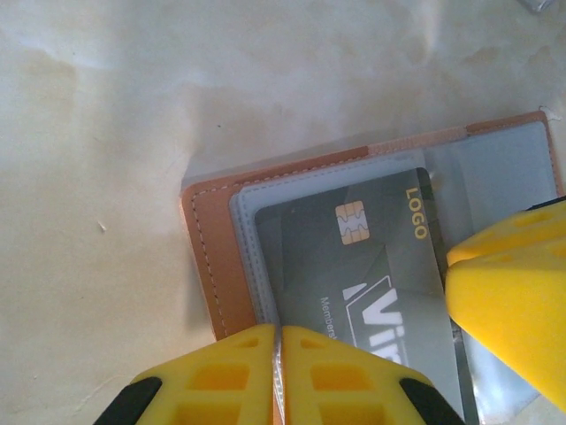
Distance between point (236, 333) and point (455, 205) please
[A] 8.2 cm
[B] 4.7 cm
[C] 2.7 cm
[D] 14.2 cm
A
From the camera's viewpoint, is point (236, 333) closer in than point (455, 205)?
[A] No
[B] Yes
B
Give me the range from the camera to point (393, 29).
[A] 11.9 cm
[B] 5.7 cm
A
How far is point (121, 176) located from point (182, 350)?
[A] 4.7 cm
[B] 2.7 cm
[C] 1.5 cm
A
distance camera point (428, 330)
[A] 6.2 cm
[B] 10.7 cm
B
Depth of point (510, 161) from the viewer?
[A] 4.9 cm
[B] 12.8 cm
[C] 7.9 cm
B
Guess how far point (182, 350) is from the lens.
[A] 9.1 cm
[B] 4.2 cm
A
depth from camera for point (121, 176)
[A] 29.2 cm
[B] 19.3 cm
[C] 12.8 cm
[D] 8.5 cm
D
